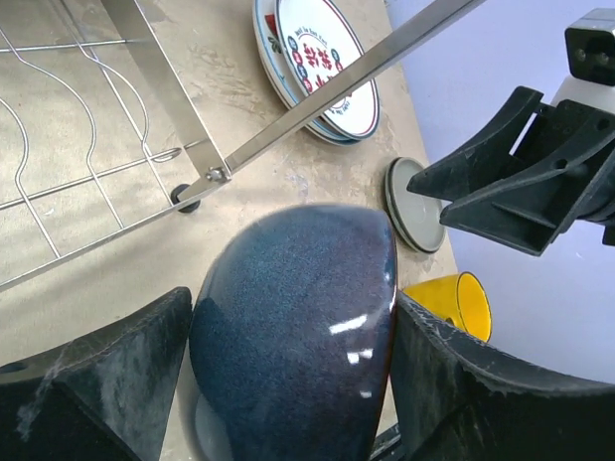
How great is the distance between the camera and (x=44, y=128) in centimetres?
25.8

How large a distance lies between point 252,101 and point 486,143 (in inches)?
9.36

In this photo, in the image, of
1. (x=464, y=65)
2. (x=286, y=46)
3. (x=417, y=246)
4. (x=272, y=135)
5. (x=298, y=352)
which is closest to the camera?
(x=298, y=352)

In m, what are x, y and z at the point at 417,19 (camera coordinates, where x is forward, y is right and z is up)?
(0.167, 0.048, 0.092)

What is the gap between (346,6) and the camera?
631mm

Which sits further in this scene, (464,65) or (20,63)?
(464,65)

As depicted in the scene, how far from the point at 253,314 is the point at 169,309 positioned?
0.090 ft

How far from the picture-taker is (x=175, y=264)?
0.299 metres

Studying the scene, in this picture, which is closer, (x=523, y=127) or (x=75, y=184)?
(x=75, y=184)

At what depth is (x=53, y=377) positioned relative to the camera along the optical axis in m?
0.067

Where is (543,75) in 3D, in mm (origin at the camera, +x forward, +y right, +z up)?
(597, 370, 243)

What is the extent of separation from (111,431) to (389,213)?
1.562 ft

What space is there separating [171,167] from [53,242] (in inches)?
4.26

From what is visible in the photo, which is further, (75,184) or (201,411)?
(75,184)

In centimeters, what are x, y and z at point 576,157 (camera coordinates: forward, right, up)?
(23.4, 16.5, 4.5)

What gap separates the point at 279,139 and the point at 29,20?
0.671 feet

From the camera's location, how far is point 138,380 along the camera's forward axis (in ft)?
0.321

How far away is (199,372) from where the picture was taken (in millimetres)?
116

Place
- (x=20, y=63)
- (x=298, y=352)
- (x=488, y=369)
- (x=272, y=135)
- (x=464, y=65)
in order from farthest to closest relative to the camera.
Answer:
1. (x=464, y=65)
2. (x=20, y=63)
3. (x=272, y=135)
4. (x=298, y=352)
5. (x=488, y=369)

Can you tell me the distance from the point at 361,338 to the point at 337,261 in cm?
2.4

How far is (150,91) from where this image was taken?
1.066 ft

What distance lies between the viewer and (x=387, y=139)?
0.603 metres

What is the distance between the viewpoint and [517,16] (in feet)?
2.056
